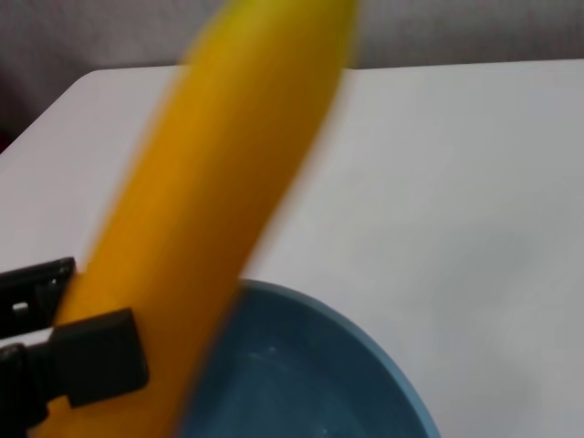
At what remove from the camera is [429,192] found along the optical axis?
0.375 metres

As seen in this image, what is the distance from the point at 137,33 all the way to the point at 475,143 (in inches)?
17.35

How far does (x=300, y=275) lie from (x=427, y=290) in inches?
3.34

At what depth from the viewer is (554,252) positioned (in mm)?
312

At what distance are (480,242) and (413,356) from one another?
0.276 ft

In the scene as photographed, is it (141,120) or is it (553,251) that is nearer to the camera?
(553,251)

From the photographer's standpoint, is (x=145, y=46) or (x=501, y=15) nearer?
(x=501, y=15)

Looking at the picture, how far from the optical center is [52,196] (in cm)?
52.2

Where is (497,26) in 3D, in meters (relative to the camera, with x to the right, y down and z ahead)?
(0.166, -0.162, 0.466)

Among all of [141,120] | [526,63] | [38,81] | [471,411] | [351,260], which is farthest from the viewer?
[38,81]

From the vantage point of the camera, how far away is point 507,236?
0.330m

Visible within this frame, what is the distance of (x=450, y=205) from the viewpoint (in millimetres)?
361

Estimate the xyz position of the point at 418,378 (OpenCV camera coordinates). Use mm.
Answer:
(63, 82, 290)

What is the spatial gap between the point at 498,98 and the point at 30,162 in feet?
1.535

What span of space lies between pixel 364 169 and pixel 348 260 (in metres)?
0.087

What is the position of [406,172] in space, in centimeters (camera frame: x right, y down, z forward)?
(7.8, -3.5, 39.8)

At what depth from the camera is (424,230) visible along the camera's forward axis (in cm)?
35.5

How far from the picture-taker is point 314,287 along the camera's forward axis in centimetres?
35.3

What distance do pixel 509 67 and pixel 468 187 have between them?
0.135 metres

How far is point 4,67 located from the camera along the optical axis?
81.0 centimetres

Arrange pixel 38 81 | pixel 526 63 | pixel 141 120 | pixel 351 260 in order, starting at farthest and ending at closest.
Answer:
pixel 38 81 → pixel 141 120 → pixel 526 63 → pixel 351 260

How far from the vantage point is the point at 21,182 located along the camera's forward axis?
1.852 ft

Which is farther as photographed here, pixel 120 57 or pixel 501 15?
pixel 120 57
